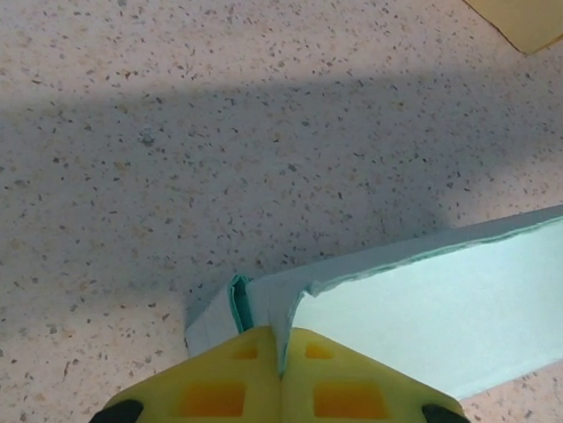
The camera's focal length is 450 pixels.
Operator: Is point (449,49) more distant from the camera than 100 millimeters?
Robot: Yes
Operator: The teal sheet located at (459,301) to point (416,80), how far? Reply in plain English.
Robot: Looks like 180 millimeters.
Operator: farther from camera: point (485,172) or the teal sheet located at (459,301)? Reply in plain English.
Robot: Point (485,172) is more distant.
Operator: Depth-wise, how much farther is point (424,50) than point (537,293)? Reply in plain English.
Robot: The gap is 142 millimeters.
Operator: What's the depth to point (429,40)? Reply in plain English.
Robot: I'd estimate 276 millimeters.
Operator: What's the distance to point (416,80) from the camera position? Reply in plain English.
Robot: I'd estimate 266 millimeters.
Operator: What's the range from the camera to point (120,8)? Reply in plain English.
Robot: Maybe 214 millimeters.
